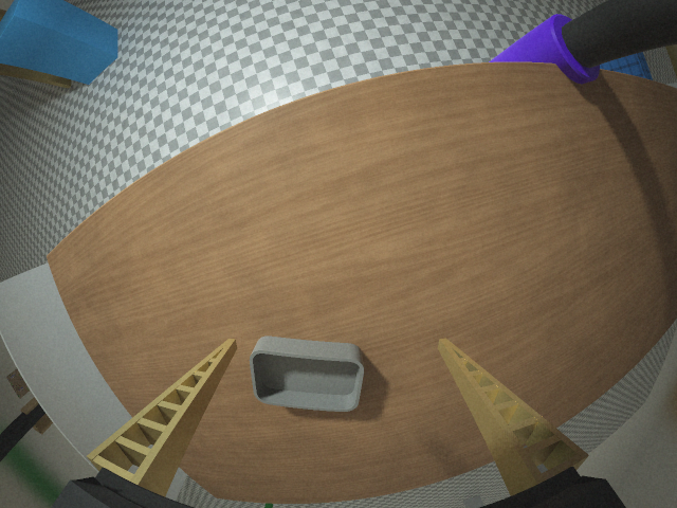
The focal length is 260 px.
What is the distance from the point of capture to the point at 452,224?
0.708ft

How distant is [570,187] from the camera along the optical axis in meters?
0.20

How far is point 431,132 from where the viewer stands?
0.20 m

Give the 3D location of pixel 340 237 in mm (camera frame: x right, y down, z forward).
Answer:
(1, -14, 220)

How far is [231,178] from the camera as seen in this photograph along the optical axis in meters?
0.21

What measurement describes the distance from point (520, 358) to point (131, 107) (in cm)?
177.6

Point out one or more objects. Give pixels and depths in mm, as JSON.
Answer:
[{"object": "tray", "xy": [307, 374], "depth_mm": 252}]

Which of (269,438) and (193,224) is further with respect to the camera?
(269,438)

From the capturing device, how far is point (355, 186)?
209 millimetres

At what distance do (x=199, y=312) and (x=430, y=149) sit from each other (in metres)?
0.27

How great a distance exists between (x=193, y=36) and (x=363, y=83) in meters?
1.41

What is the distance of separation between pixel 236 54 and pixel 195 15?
17.58 inches

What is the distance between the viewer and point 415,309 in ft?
0.77

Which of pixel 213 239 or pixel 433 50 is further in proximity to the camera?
pixel 433 50

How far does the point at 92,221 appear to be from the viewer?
0.711 ft

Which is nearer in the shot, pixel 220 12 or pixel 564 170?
pixel 564 170

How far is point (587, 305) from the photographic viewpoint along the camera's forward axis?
23.8cm

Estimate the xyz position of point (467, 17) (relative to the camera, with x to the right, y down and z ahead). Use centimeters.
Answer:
(65.1, -119.8, 83.5)
